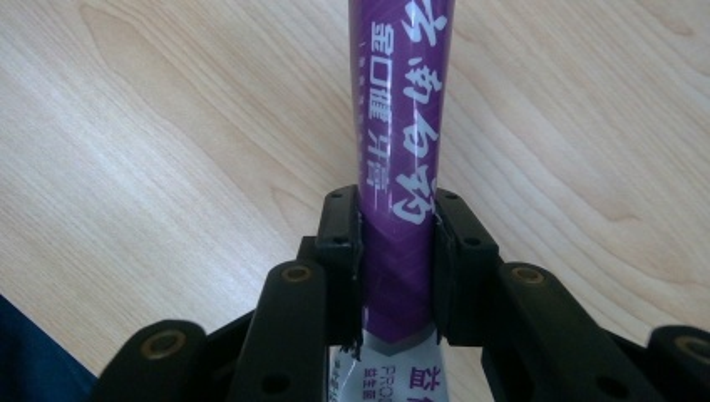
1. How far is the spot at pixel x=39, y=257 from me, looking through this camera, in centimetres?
Around 17.5 centimetres.
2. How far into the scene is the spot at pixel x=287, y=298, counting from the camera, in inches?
Around 2.6 inches.
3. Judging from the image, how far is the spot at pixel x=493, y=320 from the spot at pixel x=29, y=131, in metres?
Around 0.219 metres.
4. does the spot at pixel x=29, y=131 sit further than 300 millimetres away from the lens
No.
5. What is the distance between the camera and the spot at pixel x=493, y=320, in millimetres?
Around 76 millimetres.
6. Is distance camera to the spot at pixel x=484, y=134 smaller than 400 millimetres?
Yes.
